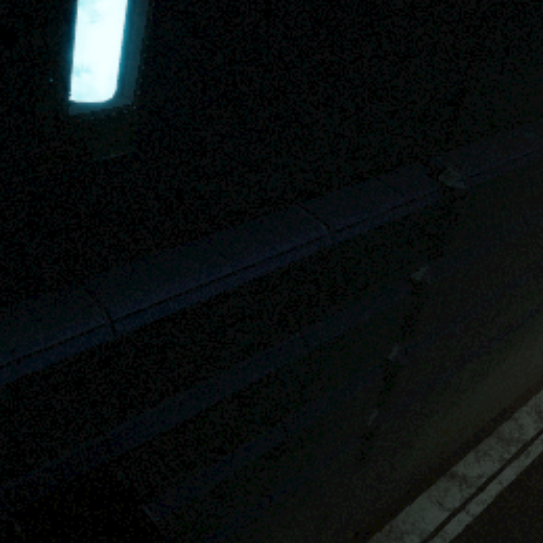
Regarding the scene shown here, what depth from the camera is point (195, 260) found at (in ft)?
12.2

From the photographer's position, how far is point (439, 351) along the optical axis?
21.9ft

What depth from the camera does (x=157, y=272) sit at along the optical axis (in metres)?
3.60

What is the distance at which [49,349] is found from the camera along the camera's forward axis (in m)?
3.15

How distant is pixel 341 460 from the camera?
6492mm

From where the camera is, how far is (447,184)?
4992mm

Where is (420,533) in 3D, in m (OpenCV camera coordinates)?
(2.07, 3.54, 9.32)

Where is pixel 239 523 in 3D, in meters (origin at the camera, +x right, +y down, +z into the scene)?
(-0.25, 2.05, 5.74)

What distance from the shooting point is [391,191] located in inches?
182

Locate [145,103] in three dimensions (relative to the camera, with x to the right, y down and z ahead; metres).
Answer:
(-0.54, -0.74, 2.89)

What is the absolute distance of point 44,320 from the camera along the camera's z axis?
10.6ft

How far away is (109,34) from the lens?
2427mm
